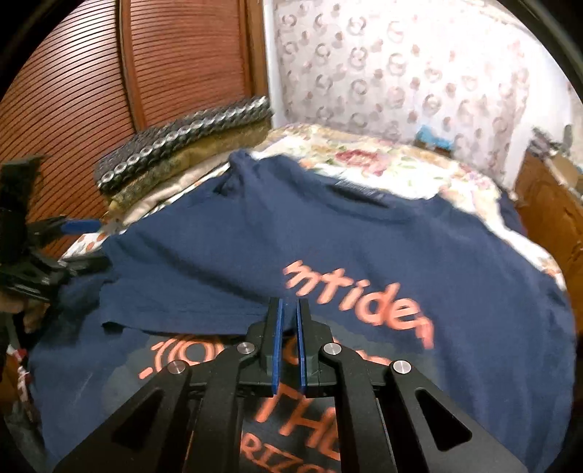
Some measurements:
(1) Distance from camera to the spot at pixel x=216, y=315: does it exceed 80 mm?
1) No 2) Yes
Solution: 2
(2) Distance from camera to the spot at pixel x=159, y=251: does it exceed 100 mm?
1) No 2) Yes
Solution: 2
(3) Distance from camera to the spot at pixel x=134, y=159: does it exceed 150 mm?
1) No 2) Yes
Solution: 2
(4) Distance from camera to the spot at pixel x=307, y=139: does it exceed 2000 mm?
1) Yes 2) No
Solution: 2
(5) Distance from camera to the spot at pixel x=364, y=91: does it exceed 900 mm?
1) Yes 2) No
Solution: 1
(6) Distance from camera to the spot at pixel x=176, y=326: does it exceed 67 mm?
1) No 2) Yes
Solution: 2
